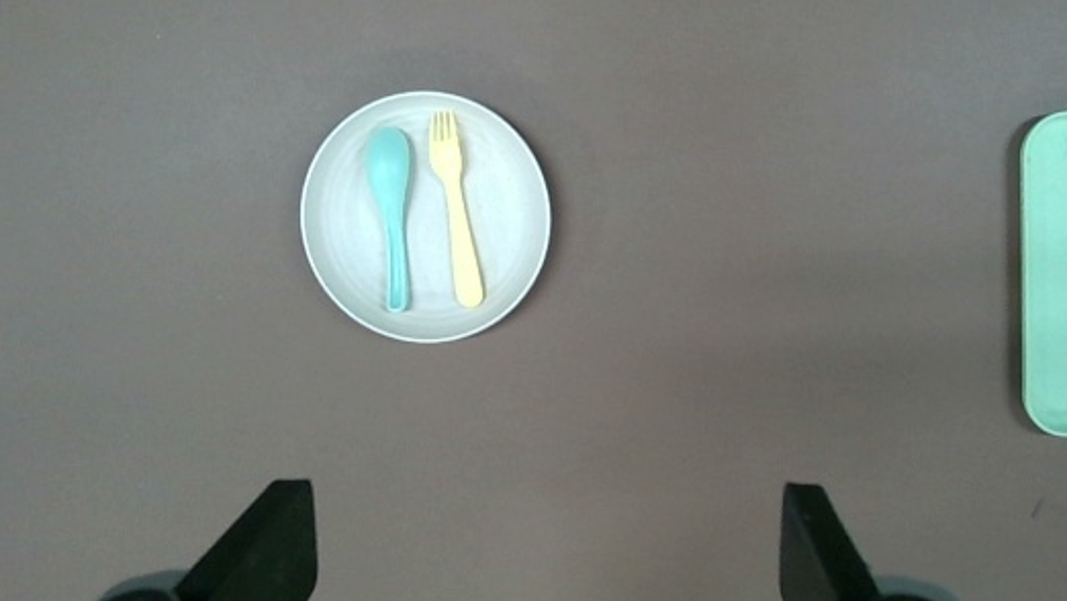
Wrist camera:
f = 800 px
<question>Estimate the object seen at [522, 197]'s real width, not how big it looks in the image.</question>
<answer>approximately 20.2 cm</answer>
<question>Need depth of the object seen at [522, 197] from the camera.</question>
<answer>approximately 64.1 cm</answer>
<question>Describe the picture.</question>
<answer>A teal spoon and a yellow fork lie on a round, pale plate on a grey-brown surface, with part of a green tray-like object at the right edge and two dark gripper fingers at the bottom.</answer>
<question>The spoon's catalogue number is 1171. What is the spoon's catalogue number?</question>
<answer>1171</answer>
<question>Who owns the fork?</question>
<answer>Can't tell from the photo.</answer>
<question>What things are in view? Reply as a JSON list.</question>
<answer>["round plate", "spoon", "fork", "green tray-like object", "two dark gripper fingers"]</answer>
